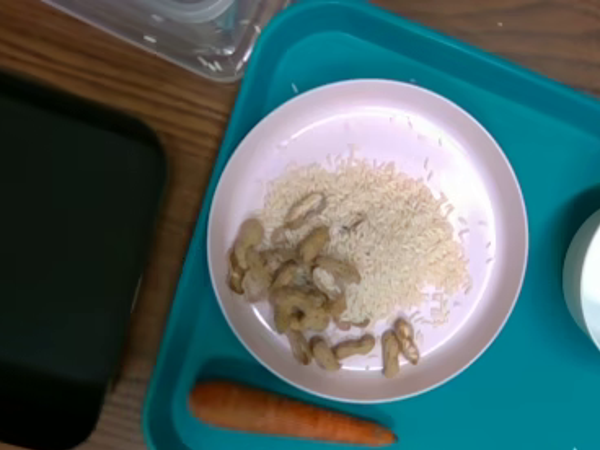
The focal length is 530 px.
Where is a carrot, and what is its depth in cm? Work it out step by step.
Position in the image: (232, 406)
Endpoints: (189, 399), (391, 432)
Size in the image = √((391 − 189)² + (432 − 399)²) = 205 px
True size ≈ 12.4 cm
Distance = focal length × true size ÷ size in the image = 530 × 12.4 ÷ 205 = 32.1 cm
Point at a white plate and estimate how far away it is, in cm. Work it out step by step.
Position in the image: (382, 119)
Endpoints: (367, 80), (367, 401)
Size in the image = 401 − 80 = 321 px
True size ≈ 18.7 cm
Distance = focal length × true size ÷ size in the image = 530 × 18.7 ÷ 321 = 30.9 cm
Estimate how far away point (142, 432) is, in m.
0.329
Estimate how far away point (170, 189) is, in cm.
30.9
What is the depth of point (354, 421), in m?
0.328
